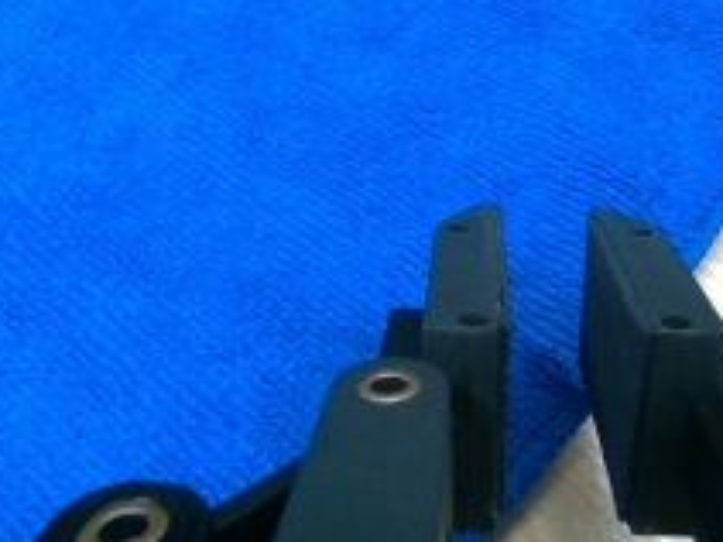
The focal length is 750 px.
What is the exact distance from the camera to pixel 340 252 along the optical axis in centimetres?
12.5

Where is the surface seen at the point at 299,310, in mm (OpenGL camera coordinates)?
(-9, -6, -117)

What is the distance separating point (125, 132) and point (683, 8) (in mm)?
121

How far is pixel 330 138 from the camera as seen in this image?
0.478ft

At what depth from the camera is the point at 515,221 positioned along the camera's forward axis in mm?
125

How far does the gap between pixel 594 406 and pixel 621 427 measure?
0.01 meters

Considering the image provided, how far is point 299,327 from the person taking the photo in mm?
115

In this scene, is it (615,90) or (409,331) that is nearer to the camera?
(409,331)

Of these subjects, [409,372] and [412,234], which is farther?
[412,234]

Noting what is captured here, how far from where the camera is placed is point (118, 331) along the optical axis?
121 mm

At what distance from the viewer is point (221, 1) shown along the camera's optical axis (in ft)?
0.58

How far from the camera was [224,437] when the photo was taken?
105mm

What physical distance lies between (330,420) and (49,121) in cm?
12.4

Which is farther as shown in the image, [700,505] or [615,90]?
[615,90]

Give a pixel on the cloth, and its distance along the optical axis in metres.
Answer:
(104, 145), 0.155 metres

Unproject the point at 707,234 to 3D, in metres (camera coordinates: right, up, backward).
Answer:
(0.059, 0.006, -0.119)

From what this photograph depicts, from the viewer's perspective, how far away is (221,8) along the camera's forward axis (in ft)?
0.58

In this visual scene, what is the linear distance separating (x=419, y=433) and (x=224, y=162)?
3.68 inches
